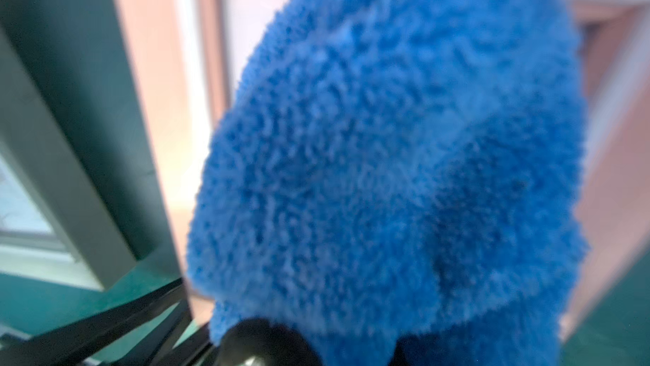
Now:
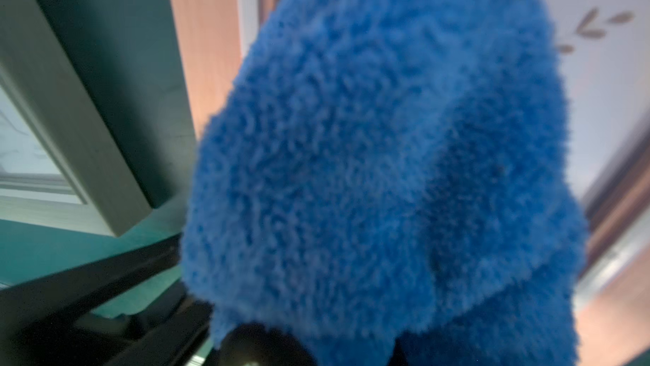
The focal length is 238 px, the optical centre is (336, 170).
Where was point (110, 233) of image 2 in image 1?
[99, 286]
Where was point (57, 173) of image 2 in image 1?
[51, 233]
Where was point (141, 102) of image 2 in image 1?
[127, 181]
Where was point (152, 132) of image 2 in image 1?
[135, 203]
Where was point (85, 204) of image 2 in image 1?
[76, 262]
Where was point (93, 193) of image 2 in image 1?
[82, 253]
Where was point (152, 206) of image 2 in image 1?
[137, 259]
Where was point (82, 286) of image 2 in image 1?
[69, 347]
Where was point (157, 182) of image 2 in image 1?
[139, 240]
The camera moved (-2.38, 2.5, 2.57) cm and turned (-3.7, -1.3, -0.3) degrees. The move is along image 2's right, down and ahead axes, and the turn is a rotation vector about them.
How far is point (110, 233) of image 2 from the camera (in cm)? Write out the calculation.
Match in image 1: (99, 286)
Lens distortion: small, but non-square pixels can throw off triangulation
Depth by eye ~ 13.0 cm
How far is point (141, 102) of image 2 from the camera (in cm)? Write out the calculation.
Match in image 1: (127, 181)
Lens distortion: small
Corrected for the turn = (127, 181) rotated by (3.7, 1.3, 0.3) degrees = (137, 164)
Disparity in y = 164 - 102 = 62 px
Pixels from centre = 164 - 170 = -6 px
Depth = (focal length * move down - pixels from centre * move ahead) / disparity = (238 * 2.5 - (-6) * 2.57) / 62 = (595 - (-15.42)) / 62 = 610.42 / 62 = 9.8 cm
